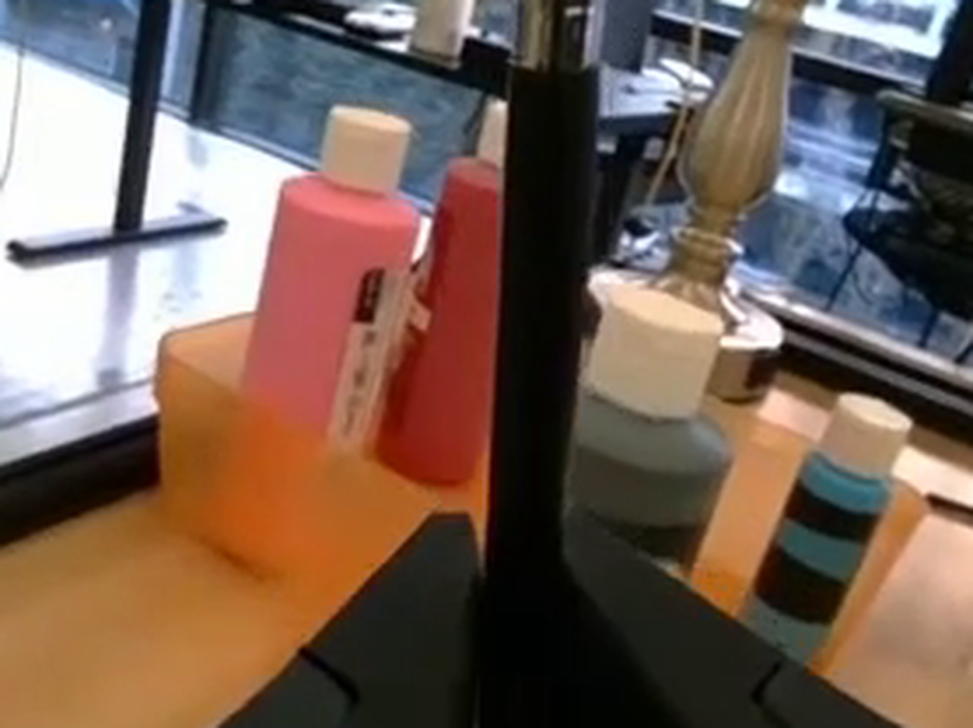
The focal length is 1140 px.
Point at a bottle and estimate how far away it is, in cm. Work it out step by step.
Position in the image: (341, 243)
Edges: (303, 425), (370, 114)
Size in the image = √((370 − 303)² + (425 − 114)²) = 318 px
True size ≈ 10.8 cm
Distance from the camera = focal length × true size / size in the image = 1140 × 10.8 / 318 = 38.7 cm
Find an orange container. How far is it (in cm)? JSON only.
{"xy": [288, 498], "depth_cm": 39.4}
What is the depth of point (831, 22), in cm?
332.9
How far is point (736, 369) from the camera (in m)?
0.68
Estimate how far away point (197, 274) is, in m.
3.14
